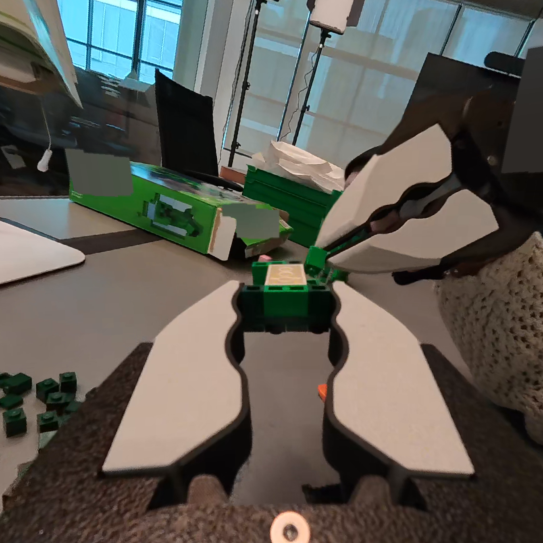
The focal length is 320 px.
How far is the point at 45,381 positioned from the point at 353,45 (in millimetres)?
4683

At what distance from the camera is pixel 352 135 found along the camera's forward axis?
13.576ft

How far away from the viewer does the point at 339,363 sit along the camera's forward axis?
0.290ft

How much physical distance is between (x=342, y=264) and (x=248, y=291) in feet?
0.183

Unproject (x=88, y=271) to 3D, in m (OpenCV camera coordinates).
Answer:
(-0.188, 0.003, 0.349)

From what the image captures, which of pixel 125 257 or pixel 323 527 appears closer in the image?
pixel 323 527

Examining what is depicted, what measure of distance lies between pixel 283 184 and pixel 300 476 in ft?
2.199

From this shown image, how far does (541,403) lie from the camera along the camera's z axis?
25.3 centimetres

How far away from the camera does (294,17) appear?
4.034 meters

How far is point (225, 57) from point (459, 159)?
4738 mm

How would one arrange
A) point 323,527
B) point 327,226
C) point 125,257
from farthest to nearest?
point 125,257 > point 327,226 > point 323,527

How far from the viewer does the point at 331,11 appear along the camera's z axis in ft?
6.449

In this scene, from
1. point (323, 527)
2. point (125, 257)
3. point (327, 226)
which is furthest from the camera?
point (125, 257)

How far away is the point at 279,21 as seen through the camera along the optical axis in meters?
4.097

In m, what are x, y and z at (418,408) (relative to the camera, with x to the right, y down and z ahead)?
(0.034, 0.032, 0.070)

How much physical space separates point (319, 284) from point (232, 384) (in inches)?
2.29

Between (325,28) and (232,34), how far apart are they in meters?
2.653

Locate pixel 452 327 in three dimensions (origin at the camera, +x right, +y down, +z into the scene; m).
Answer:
(0.166, 0.052, 0.284)

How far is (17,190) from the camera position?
9.413 ft

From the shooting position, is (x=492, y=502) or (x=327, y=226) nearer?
(x=492, y=502)

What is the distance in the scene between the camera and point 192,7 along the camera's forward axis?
401.2cm

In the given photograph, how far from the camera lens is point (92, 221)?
1.649 ft
